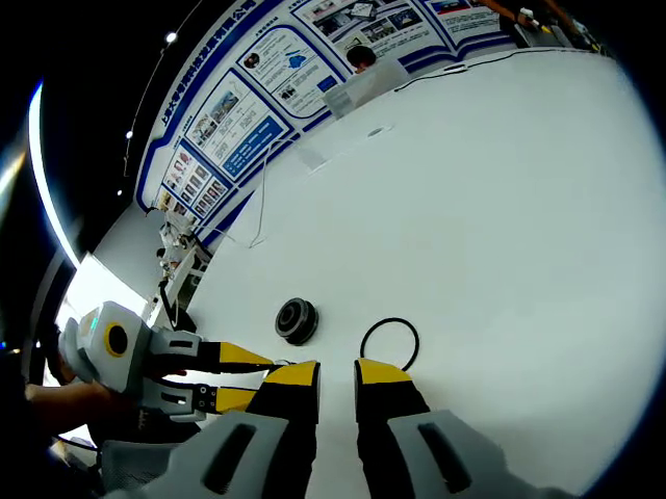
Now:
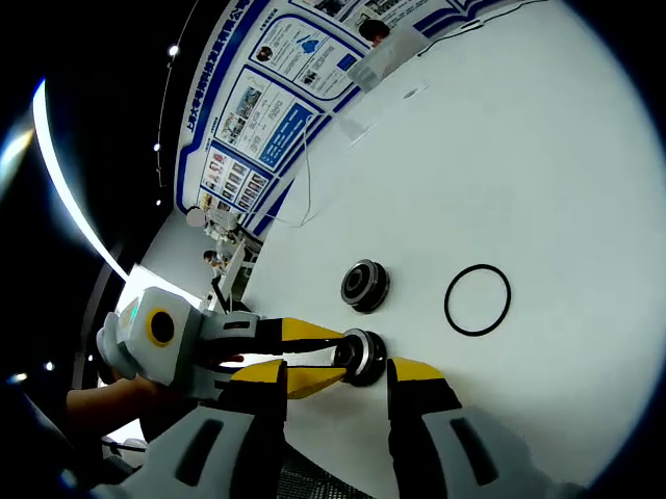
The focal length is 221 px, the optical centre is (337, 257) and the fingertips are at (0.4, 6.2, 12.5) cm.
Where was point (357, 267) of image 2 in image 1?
[290, 304]
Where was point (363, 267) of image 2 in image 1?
[295, 305]
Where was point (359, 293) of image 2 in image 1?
[290, 328]
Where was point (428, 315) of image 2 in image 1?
[346, 354]
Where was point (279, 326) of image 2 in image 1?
[218, 349]
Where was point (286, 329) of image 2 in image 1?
[224, 352]
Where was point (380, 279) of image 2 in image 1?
[309, 317]
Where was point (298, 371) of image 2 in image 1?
[227, 391]
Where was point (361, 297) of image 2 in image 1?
[291, 332]
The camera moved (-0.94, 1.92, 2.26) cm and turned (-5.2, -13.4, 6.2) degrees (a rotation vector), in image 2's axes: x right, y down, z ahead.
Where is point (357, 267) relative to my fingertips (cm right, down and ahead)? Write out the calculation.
Same point in image 1: (290, 304)
Lens distortion: small
With the camera's turn undone = (290, 304) rotated by (5.2, 13.4, -6.2) degrees = (347, 285)
Shift in y = 285 - 267 = 18 px
Pixels from centre = 285 - 257 = 28 px
Depth = (focal length * move down - pixels from centre * move ahead) / shift = (221 * 1.92 - 28 * 2.26) / 18 = (424.32 - 63.28) / 18 = 361.04 / 18 = 20.1 cm
Right of the camera = (x - centre x) * depth / focal length = (357 - 337) * 20.1 / 221 = 1.8 cm
Down from the camera = (y - centre y) * depth / focal length = (267 - 257) * 20.1 / 221 = 0.9 cm
Offset = (right, down, depth) - fingertips = (1.8, 0.9, 20.1) - (0.4, 6.2, 12.5) = (1.4, -5.3, 7.6) cm
Between the fingers? no
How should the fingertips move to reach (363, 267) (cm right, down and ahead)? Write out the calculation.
Same point in image 1: (295, 305)
Lens distortion: too large to triangulate
Depth by eye: about 18.6 cm
Right of the camera = (x - centre x) * depth / focal length = (363 - 337) * 18.6 / 221 = 2.2 cm
Down from the camera = (y - centre y) * depth / focal length = (267 - 257) * 18.6 / 221 = 0.8 cm
Offset = (right, down, depth) - fingertips = (2.2, 0.8, 18.6) - (0.4, 6.2, 12.5) = (1.8, -5.4, 6.1) cm
Between the fingers? no
